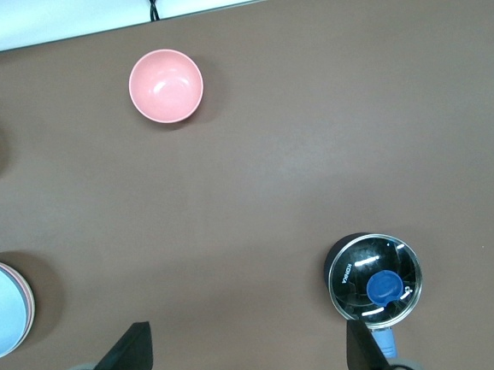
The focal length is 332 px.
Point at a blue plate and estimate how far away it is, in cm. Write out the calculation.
Position in the image: (4, 312)
Endpoints: (12, 276), (12, 350)
Size in pixels = 350 - 276 = 74 px
Actual size ≈ 14.0 cm
Distance from the camera = focal length × actual size / size in pixels = 332 × 14.0 / 74 = 62.8 cm
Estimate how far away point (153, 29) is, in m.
0.657
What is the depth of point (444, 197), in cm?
68.0
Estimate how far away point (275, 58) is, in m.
0.664
